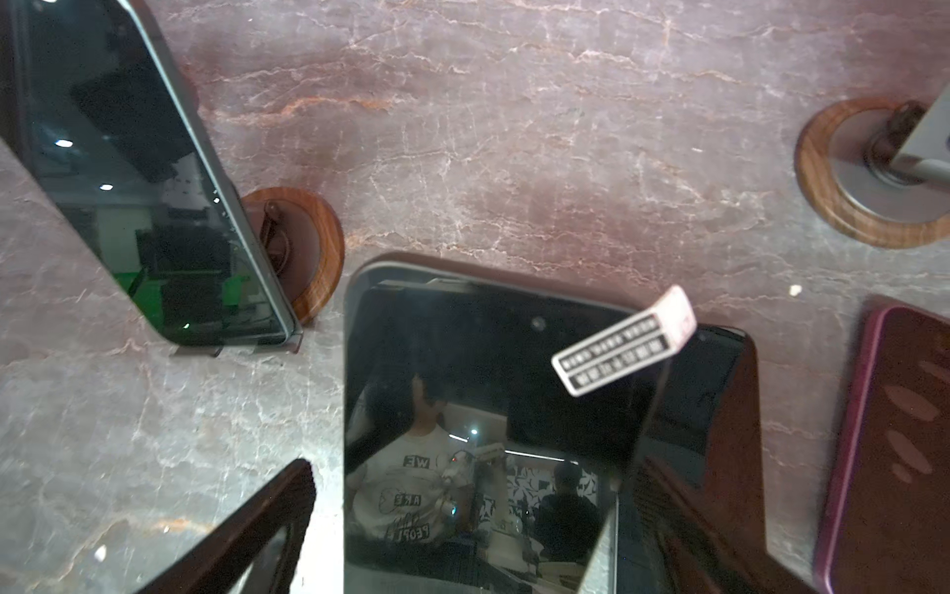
For a two-finger grasp, how wide is the white tag seen at (x=644, y=339) (millimetres)?
Answer:
11
How long is the white tag seen at (x=644, y=339), as best you can tell (millimetres)?
Answer:
29
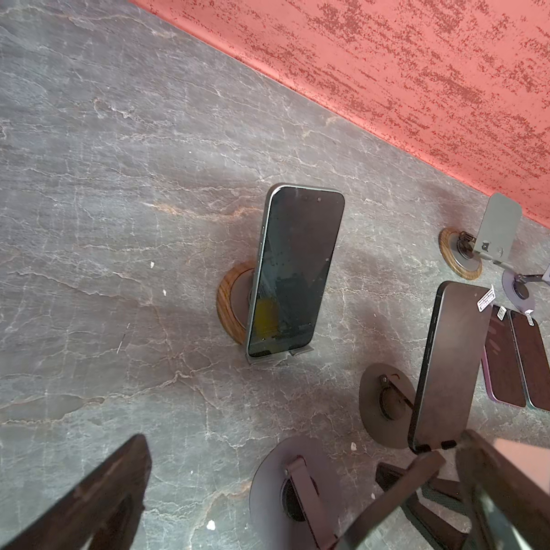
How long is the tagged phone seen at (x=302, y=211), as best you can tell (millimetres)?
Answer:
144
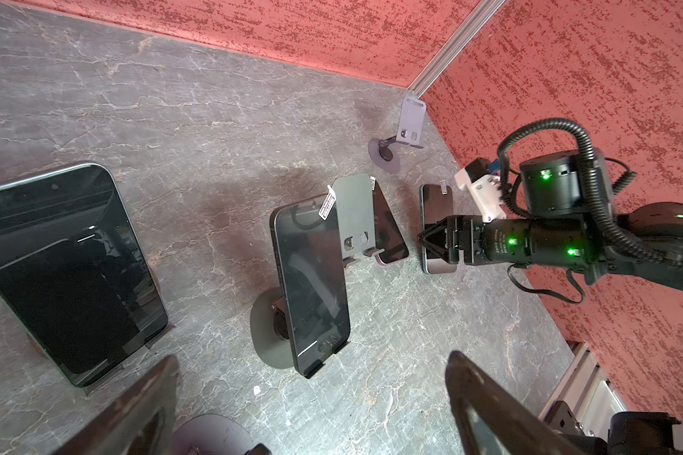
How long is the dark phone seen at (x=42, y=232), as best you can tell (millimetres)?
Answer:
142
